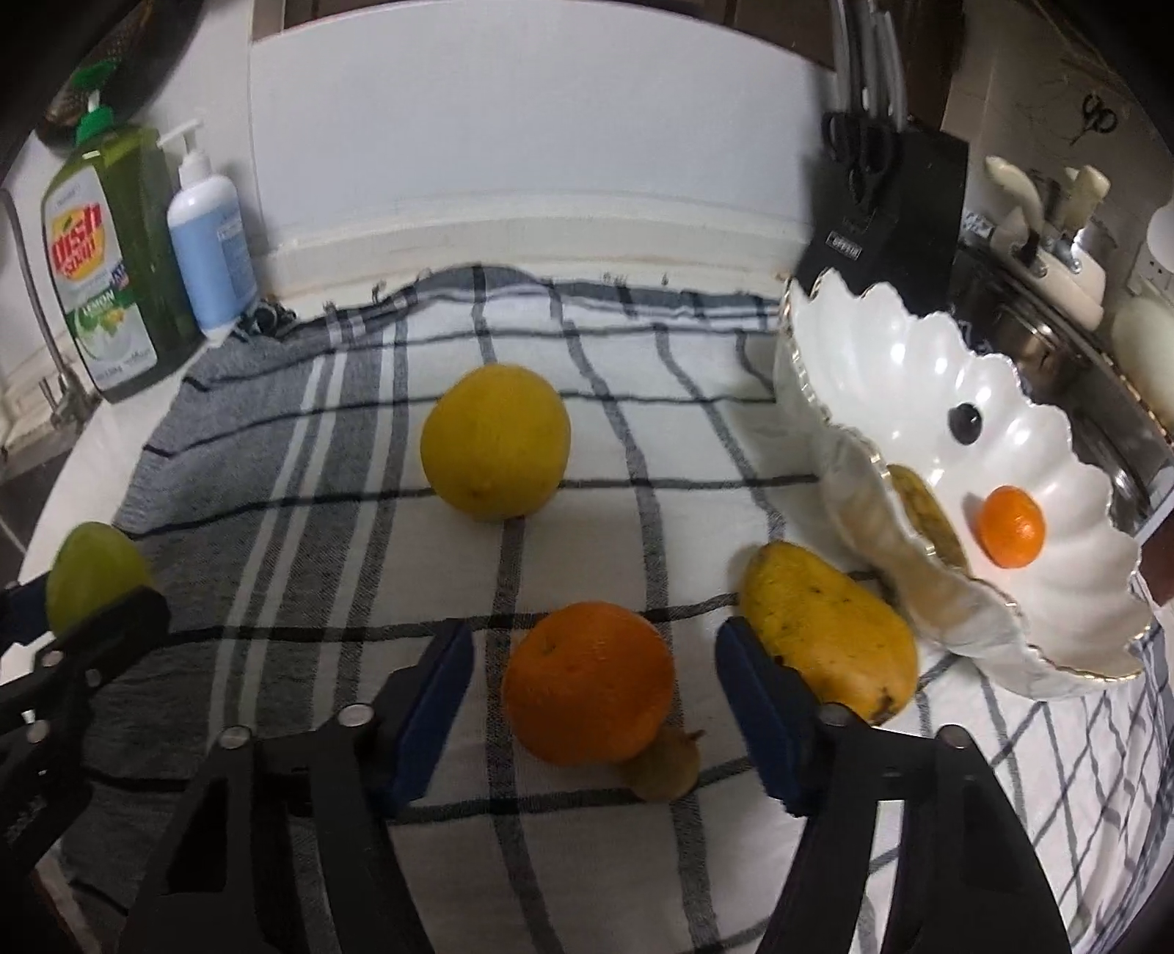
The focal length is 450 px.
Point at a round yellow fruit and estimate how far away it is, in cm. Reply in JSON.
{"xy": [496, 441], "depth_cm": 14.2}
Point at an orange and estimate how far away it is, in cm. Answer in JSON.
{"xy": [588, 683], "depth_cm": 10.1}
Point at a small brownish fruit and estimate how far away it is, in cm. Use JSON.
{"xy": [668, 771], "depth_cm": 10.7}
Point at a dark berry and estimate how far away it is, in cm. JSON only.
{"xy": [963, 424], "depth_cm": 23.6}
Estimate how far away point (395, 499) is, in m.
0.176
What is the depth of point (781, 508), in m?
0.194
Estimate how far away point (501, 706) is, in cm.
13.0
